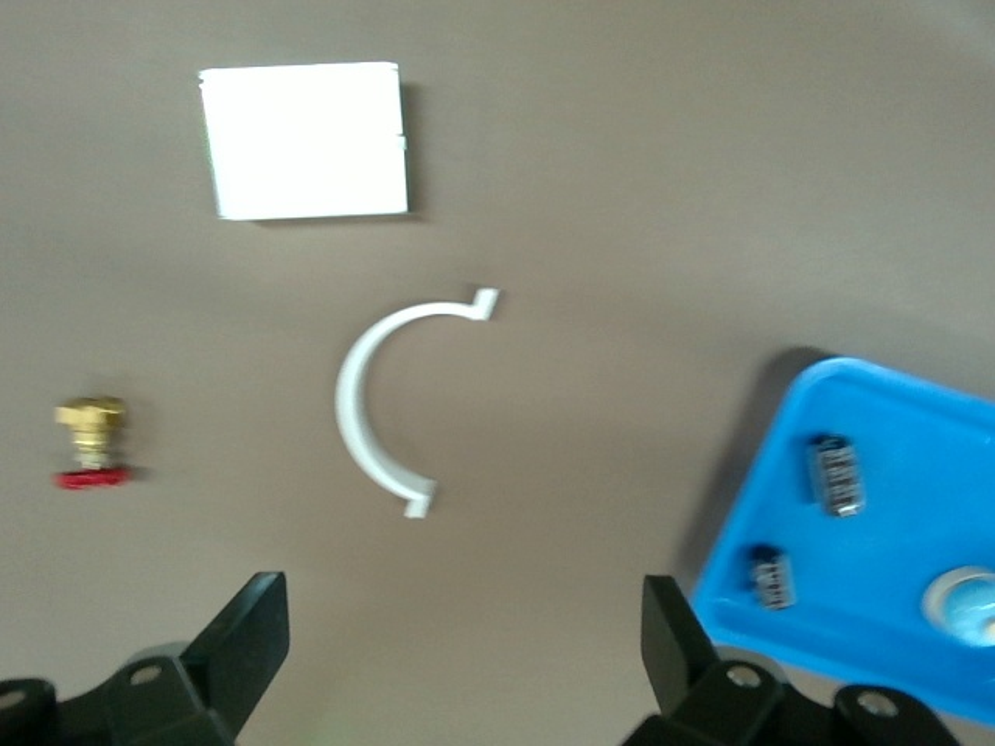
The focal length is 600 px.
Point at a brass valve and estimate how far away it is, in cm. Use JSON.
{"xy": [95, 420], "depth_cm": 49.0}
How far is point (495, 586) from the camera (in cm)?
54.0
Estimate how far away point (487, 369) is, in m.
0.489
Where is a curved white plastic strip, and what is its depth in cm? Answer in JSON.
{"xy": [398, 481], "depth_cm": 49.3}
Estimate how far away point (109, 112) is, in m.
0.450
